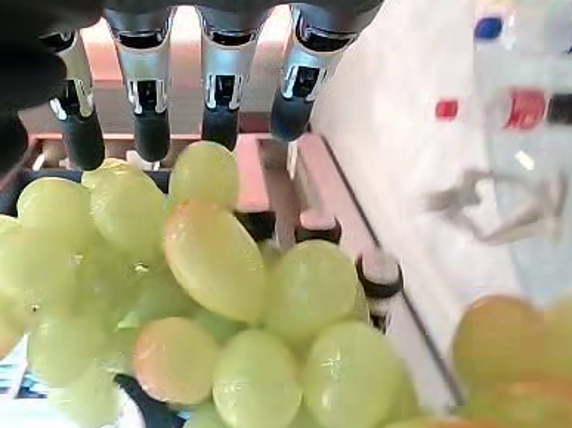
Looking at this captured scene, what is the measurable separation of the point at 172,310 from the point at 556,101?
0.71 m

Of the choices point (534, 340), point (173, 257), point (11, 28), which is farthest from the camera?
point (534, 340)

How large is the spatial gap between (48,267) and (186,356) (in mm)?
50

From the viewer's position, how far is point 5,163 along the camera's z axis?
61mm

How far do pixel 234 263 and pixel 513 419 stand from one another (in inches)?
3.01

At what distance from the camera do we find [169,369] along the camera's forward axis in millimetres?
119

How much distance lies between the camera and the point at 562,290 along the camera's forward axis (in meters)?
0.81

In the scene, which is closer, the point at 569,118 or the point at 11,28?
the point at 11,28

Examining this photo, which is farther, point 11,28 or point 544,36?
point 544,36

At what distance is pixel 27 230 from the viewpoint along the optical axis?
0.13 metres

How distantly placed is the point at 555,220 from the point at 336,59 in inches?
30.65

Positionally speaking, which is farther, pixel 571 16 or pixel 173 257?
pixel 571 16

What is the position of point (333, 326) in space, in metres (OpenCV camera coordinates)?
(0.012, 0.030, 0.125)

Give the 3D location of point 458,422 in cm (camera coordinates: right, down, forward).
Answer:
(4.0, 4.9, 11.5)

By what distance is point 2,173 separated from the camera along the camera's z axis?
0.06 m

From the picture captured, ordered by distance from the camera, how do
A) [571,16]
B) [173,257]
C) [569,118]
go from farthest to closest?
1. [569,118]
2. [571,16]
3. [173,257]

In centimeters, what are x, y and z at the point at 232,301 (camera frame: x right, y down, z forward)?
(-1.3, 2.3, 11.8)

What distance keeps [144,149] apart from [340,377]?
0.360 feet

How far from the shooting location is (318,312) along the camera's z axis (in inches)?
4.90

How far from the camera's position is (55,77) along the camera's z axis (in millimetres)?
69

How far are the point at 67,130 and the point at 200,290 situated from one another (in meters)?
0.07

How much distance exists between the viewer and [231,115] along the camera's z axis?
0.572ft

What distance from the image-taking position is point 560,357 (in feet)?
0.43
